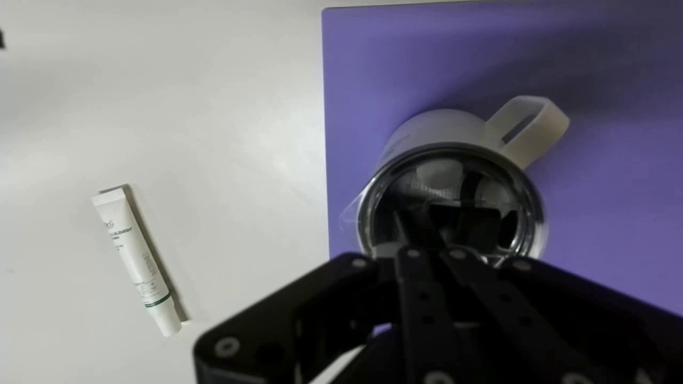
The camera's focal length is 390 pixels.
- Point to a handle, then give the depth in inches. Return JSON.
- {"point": [539, 128], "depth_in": 6.8}
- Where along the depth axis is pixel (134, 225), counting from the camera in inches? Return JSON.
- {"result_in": 13.4}
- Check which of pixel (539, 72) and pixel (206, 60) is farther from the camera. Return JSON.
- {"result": "pixel (206, 60)"}
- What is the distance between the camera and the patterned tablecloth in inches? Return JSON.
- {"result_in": null}
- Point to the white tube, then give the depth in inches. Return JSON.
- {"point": [136, 256], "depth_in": 13.5}
